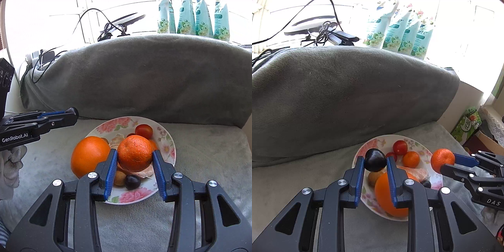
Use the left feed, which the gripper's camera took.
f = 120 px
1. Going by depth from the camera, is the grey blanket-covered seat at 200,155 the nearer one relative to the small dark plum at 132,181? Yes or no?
No.
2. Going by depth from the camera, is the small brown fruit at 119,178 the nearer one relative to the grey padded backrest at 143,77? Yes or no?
Yes.
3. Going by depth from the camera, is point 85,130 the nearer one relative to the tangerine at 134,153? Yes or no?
No.
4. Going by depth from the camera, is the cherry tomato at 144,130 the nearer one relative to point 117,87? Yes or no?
Yes.
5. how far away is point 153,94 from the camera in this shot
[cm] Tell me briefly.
From the viewpoint of this photo, point 153,94 is 23.1 cm away.
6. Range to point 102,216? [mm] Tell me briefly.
The estimated depth of point 102,216 from the camera is 147 mm.
